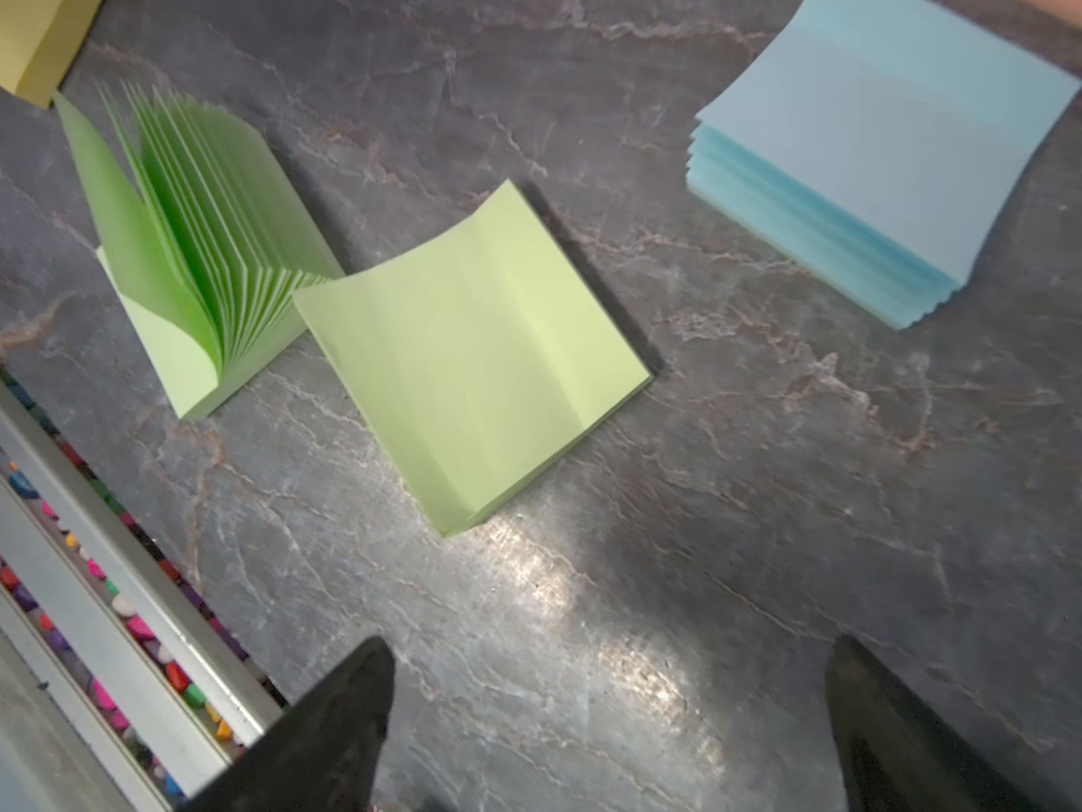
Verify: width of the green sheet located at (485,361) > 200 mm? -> No.
